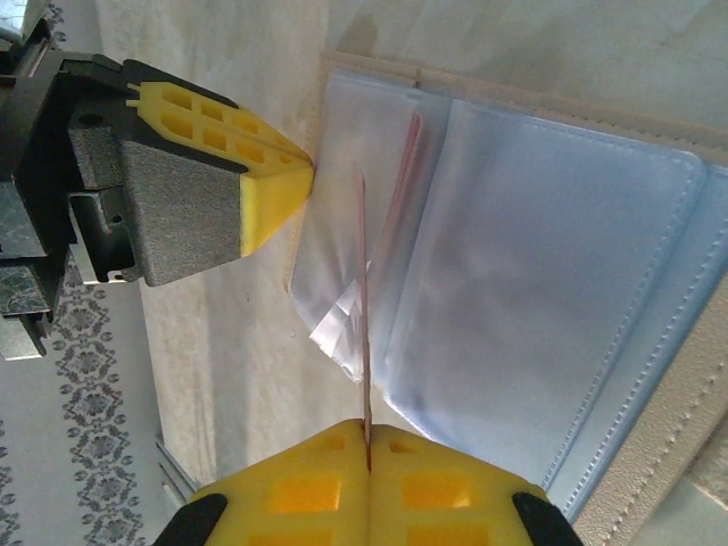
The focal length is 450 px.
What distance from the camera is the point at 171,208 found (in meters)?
0.14

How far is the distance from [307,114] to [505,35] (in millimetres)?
99

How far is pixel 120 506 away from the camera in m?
0.62

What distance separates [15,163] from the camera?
0.10 m

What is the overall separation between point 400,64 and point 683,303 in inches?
4.04

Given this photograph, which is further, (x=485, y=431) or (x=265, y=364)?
(x=265, y=364)

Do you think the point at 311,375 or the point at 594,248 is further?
the point at 311,375

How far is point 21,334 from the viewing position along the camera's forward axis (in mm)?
125

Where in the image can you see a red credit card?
(365,295)

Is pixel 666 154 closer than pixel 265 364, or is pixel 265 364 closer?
pixel 666 154

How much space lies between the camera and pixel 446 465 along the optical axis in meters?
0.07

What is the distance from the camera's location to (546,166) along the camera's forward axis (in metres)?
0.10

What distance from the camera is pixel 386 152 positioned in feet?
0.48

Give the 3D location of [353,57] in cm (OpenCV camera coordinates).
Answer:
(-0.4, -7.8, 15.8)

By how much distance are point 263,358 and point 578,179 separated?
21.0 centimetres

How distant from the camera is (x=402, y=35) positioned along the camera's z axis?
0.14 m

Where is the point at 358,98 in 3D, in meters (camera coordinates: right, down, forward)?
(-0.002, -0.062, 0.155)

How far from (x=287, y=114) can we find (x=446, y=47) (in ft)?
0.32
